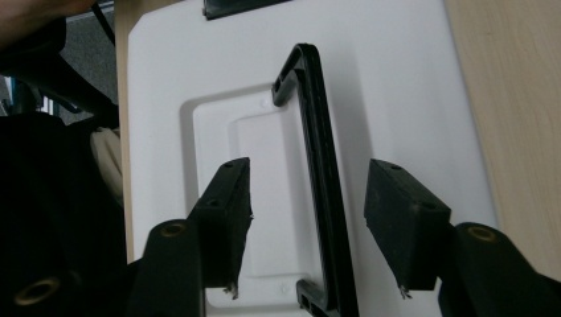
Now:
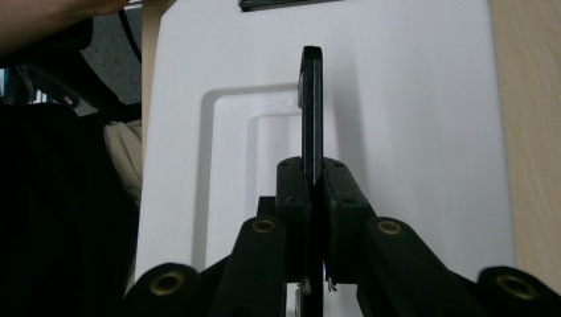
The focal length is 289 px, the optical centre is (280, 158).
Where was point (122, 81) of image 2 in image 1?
hidden
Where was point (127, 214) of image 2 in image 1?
[118, 227]
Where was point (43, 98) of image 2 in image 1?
[49, 104]
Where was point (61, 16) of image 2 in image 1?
[25, 18]
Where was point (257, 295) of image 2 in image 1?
on the gripper
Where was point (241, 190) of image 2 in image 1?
hidden
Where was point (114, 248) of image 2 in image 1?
[105, 264]
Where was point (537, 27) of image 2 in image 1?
out of view
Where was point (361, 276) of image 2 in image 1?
on the gripper
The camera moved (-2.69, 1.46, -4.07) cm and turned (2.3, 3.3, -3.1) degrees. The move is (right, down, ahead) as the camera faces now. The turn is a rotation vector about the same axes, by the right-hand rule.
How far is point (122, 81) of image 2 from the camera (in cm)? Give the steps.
Match in image 1: hidden, so can't triangulate
Depth by eye ≈ 111.3 cm
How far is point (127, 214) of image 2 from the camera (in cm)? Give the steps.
Match in image 1: (118, 227)
Lens distortion: small
Without the rotation = (118, 227) rotated by (-2.3, -3.3, 3.1) degrees = (90, 232)
Shift in x = 90 - 127 = -37 px
Pixels from centre = 90 - 280 = -190 px
Depth = (focal length · move right - pixels from centre · move ahead) / shift = (289 · (-2.69) - (-190) · (-4.07)) / (-37) = (-777.41 - 773.3) / (-37) = -1550.71 / (-37) = 41.9 cm
